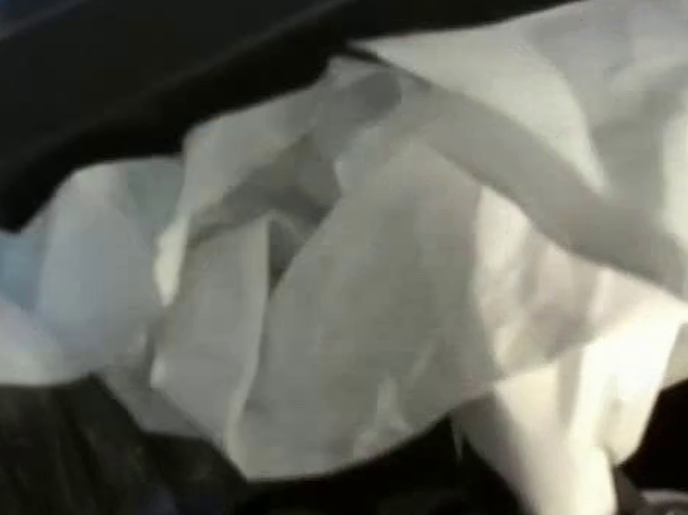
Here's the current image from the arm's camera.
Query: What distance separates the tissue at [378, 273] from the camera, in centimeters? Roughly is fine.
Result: 14 cm
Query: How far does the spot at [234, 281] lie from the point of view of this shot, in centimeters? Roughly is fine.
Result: 14 cm
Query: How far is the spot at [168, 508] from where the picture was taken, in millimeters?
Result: 515 mm
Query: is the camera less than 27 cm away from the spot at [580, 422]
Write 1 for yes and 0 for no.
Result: 1
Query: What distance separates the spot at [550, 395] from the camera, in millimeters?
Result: 133 mm
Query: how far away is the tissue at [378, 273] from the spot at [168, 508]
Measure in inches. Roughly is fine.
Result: 16 in
